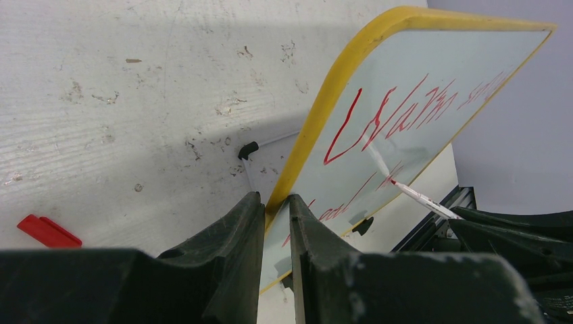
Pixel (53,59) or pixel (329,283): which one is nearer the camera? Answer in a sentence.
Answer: Pixel (329,283) is closer to the camera.
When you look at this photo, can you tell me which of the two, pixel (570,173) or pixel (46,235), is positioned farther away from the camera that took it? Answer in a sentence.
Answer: Pixel (570,173) is further away.
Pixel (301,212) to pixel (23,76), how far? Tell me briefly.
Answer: roughly 220 mm
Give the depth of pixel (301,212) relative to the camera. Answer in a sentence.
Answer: Its depth is about 109 mm.
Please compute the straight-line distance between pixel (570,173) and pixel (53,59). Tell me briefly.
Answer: About 943 mm.
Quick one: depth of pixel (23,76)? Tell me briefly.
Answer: About 198 mm from the camera.
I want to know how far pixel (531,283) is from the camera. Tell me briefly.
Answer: Maybe 285 mm.
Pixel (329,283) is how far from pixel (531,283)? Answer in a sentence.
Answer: The distance is about 359 mm.
